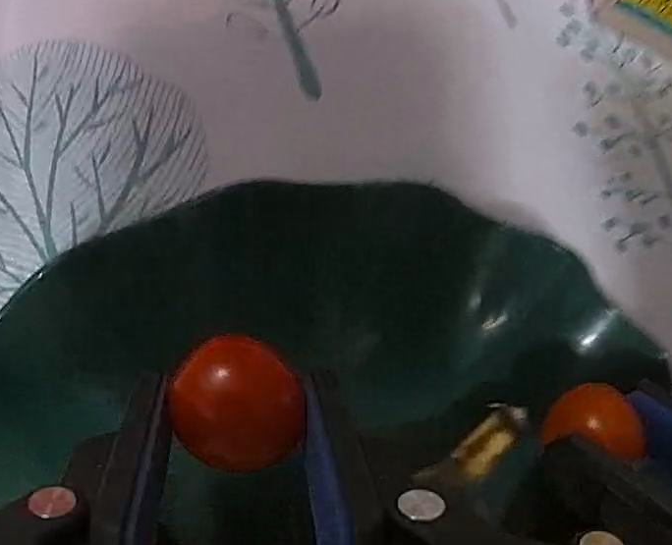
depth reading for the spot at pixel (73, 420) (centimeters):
13
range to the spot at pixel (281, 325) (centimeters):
15
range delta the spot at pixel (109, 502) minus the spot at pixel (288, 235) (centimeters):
-7
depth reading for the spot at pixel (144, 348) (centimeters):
14
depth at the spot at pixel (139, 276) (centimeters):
14
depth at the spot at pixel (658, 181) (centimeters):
22
